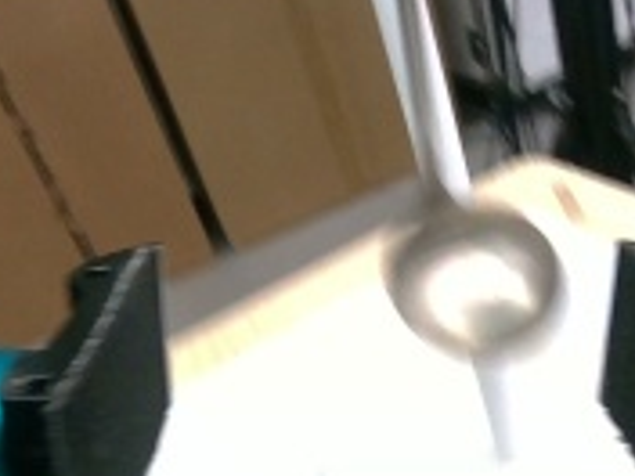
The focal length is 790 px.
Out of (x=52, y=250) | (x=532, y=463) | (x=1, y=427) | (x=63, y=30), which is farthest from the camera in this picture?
(x=52, y=250)

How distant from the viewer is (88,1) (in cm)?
182.2

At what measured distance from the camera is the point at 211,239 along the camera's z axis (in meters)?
2.187

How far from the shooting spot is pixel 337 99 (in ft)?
6.944

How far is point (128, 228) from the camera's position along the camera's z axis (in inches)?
80.59

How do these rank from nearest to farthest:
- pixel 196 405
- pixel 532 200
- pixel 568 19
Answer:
pixel 196 405 < pixel 532 200 < pixel 568 19

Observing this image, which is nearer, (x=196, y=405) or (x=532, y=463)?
(x=532, y=463)

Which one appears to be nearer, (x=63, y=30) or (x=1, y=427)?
(x=1, y=427)

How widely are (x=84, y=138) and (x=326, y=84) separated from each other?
2.088ft

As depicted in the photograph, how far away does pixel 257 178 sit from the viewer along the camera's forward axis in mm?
2124

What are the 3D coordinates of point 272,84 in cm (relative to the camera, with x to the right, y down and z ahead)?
(-11.6, -39.4, 204.0)

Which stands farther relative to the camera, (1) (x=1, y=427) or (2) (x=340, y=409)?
(2) (x=340, y=409)

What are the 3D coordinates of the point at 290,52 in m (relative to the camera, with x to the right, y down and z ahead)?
(-0.069, -0.473, 2.023)

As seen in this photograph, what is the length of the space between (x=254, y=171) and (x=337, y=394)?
1.645m

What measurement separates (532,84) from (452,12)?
31.0 cm

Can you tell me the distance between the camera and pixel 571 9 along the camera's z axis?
136.7cm

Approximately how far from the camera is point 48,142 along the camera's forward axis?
1.906 meters

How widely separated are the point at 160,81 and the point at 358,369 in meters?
1.581

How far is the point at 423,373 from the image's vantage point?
1.578ft

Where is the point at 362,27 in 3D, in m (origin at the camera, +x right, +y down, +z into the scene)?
(0.117, -0.547, 2.061)

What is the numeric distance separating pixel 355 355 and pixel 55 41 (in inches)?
60.48

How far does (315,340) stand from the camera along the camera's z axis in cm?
56.5

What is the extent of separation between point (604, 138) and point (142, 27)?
1.089 m
